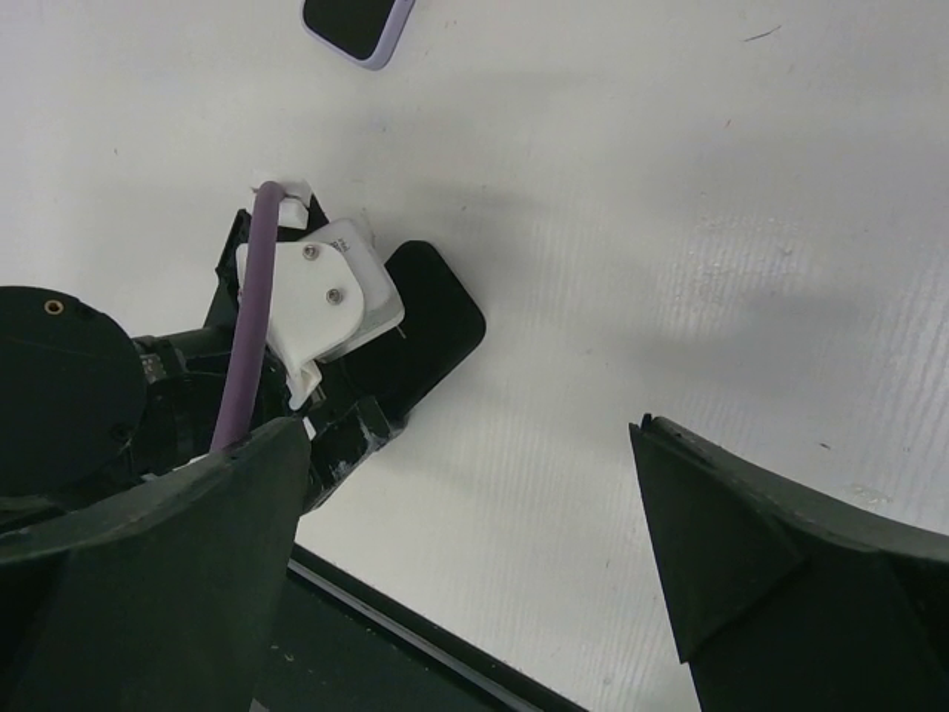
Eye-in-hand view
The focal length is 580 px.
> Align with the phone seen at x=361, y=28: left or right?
Confirmed: left.
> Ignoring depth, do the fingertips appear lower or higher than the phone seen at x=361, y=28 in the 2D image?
In the 2D image, the fingertips appear lower than the phone seen at x=361, y=28.
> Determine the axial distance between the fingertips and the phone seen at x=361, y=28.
Close to 28.3 cm.
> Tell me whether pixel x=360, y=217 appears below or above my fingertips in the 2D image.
Pixel x=360, y=217 appears above the fingertips in the 2D image.
